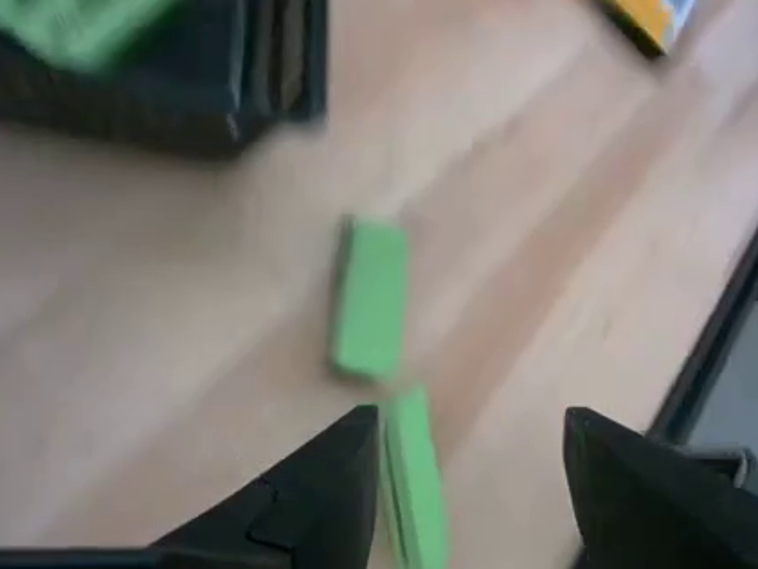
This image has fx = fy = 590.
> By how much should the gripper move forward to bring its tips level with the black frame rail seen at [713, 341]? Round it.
17 cm
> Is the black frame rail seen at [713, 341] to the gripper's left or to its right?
right
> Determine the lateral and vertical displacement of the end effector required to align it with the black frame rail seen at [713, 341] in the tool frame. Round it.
right by 13 cm; down by 5 cm
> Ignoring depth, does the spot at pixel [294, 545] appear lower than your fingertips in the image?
yes
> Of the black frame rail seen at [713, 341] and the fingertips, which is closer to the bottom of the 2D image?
the fingertips
